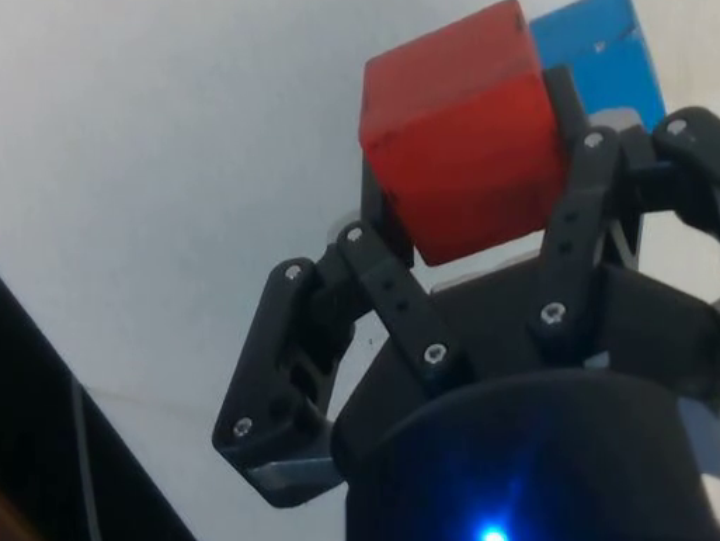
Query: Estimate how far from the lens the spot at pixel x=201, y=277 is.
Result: Its depth is about 54.0 cm.
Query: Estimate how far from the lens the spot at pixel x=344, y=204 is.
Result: Its depth is about 48.5 cm.
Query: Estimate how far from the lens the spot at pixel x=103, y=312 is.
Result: Its depth is about 57.4 cm.
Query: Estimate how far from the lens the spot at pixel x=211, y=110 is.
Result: Its depth is about 45.2 cm.
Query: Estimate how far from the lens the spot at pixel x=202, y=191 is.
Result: Its depth is about 49.1 cm.
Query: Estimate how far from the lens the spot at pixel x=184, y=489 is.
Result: Its depth is about 71.5 cm.
